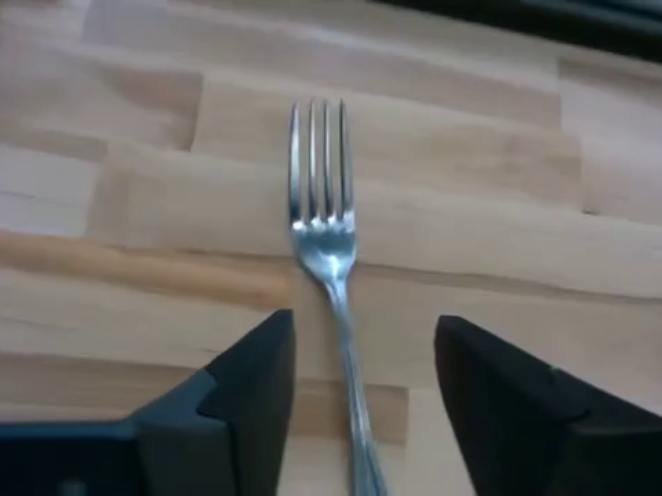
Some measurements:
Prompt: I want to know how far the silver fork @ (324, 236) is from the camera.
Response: The silver fork @ (324, 236) sits about 19.3 centimetres away.

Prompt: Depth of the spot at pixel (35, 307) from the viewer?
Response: Approximately 16.9 centimetres.

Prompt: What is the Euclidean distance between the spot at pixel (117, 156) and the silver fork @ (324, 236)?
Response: I get 9.5 centimetres.

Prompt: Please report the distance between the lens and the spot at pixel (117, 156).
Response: That's 18.9 centimetres.

